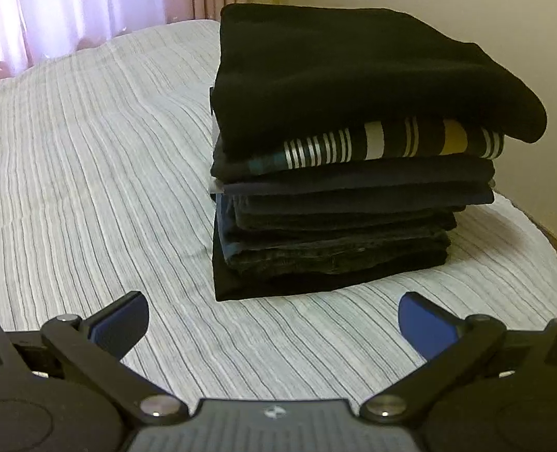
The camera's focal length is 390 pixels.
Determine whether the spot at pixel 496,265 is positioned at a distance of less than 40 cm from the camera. No
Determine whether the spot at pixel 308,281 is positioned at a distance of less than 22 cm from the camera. No
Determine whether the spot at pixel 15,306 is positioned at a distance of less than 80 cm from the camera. Yes
